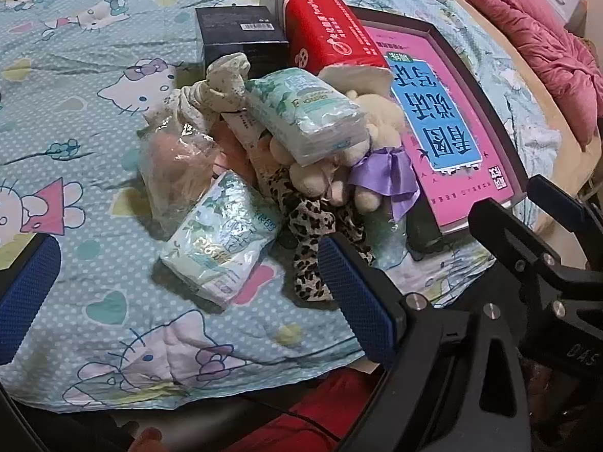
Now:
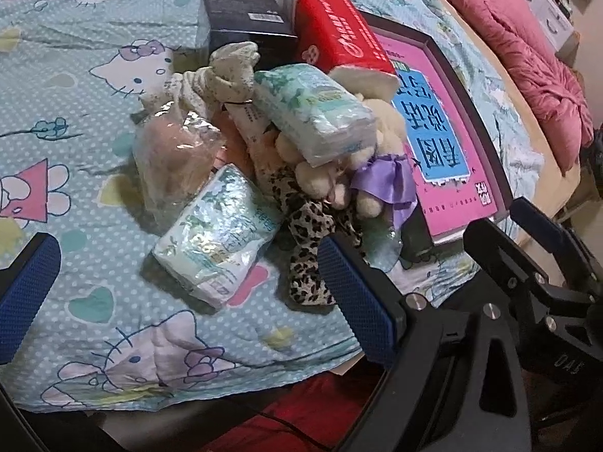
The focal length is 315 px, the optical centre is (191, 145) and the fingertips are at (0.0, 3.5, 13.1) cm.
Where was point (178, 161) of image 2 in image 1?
[177, 171]
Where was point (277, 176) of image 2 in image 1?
[275, 178]
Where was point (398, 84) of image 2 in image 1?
[394, 77]
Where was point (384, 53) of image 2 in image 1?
[376, 48]
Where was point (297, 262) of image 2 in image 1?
[300, 259]
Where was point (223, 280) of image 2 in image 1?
[226, 279]
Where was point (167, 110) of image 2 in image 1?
[166, 125]
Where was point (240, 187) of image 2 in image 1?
[239, 191]
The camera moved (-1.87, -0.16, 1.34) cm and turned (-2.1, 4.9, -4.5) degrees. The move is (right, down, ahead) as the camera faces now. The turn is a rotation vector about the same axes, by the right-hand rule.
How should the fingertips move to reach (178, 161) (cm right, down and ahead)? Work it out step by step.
In image 1: (177, 171)
Lens distortion: small
Without the rotation = (177, 171) rotated by (2.1, -4.9, 4.5) degrees = (148, 157)
Parallax in x = 148 − 178 = -30 px
Pixels from centre = 148 − 191 = -43 px
Depth = (focal length × move right − pixels from centre × move ahead) / parallax = (315 × (-1.87) − (-43) × 1.34) / (-30) = (-589.05 − (-57.62)) / (-30) = -531.43 / (-30) = 17.7 cm
Right of the camera = (x − centre x) × depth / focal length = (178 − 191) × 17.7 / 315 = -0.7 cm
Down from the camera = (y − centre y) × depth / focal length = (161 − 145) × 17.7 / 315 = 0.9 cm
From the fingertips = (right, down, depth) − fingertips = (-0.7, 0.9, 17.7) − (0.0, 3.5, 13.1) = (-0.7, -2.6, 4.6) cm
Between the fingers? no
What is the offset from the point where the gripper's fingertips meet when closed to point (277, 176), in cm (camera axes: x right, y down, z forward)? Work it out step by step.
In image 1: (275, 178)
Lens distortion: small
Without the rotation = (275, 178) rotated by (2.1, -4.9, 4.5) degrees = (244, 171)
Parallax in x = 244 − 277 = -33 px
Pixels from centre = 244 − 191 = 53 px
Depth = (focal length × move right − pixels from centre × move ahead) / parallax = (315 × (-1.87) − 53 × 1.34) / (-33) = (-589.05 − 71.02) / (-33) = -660.07 / (-33) = 20.0 cm
Right of the camera ≈ 5.7 cm
Down from the camera ≈ 2.0 cm
From the fingertips = (right, down, depth) − fingertips = (5.7, 2.0, 20.0) − (0.0, 3.5, 13.1) = (5.7, -1.5, 6.9) cm
Between the fingers? no
